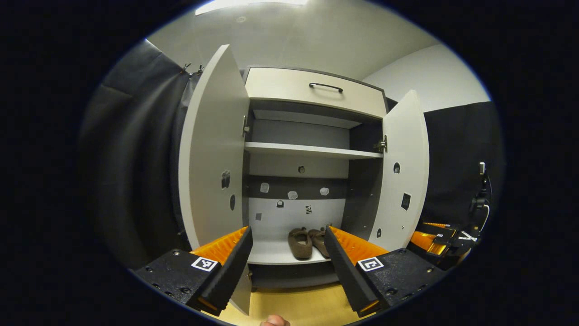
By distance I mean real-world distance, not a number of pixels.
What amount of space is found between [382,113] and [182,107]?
867mm

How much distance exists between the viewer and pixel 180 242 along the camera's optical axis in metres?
0.48

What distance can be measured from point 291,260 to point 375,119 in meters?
0.60

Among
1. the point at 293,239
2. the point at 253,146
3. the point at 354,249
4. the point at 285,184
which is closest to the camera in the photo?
the point at 354,249

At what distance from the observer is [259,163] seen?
59.0 centimetres

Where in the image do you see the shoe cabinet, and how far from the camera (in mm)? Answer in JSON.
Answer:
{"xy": [312, 90], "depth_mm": 347}

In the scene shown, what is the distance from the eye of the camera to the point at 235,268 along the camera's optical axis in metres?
0.08

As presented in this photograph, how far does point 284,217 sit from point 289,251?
0.18m

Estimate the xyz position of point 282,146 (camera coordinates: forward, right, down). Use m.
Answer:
(0.379, -0.020, -0.056)

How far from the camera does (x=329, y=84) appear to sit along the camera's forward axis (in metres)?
0.35

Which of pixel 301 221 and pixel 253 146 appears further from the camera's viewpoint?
pixel 301 221

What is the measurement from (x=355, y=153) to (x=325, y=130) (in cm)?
25.8

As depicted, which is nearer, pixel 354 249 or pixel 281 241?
pixel 354 249

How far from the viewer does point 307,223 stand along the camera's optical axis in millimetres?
609

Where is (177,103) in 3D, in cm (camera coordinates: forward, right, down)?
(48.6, -54.8, -34.3)

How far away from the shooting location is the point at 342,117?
0.44m

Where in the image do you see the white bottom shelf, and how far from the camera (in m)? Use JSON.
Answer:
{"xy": [271, 253], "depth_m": 0.436}

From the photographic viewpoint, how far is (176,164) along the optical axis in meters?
0.53

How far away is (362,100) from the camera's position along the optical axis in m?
0.36
